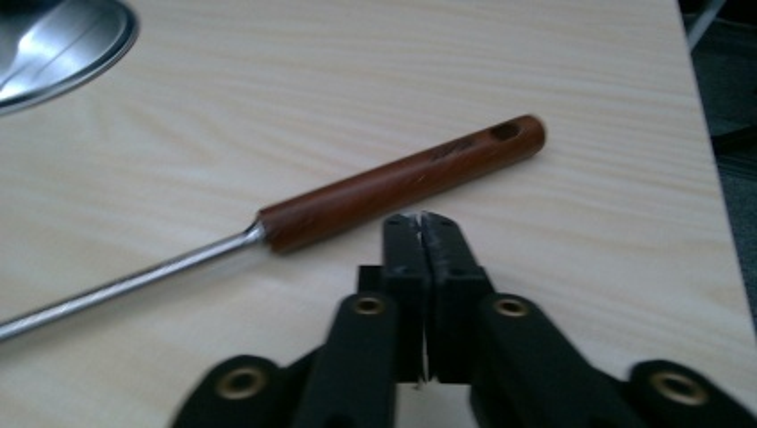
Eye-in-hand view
teleop here, will the wooden handle at (400, 182) fit between the pads at 40 mm open? Answer yes or no.
yes
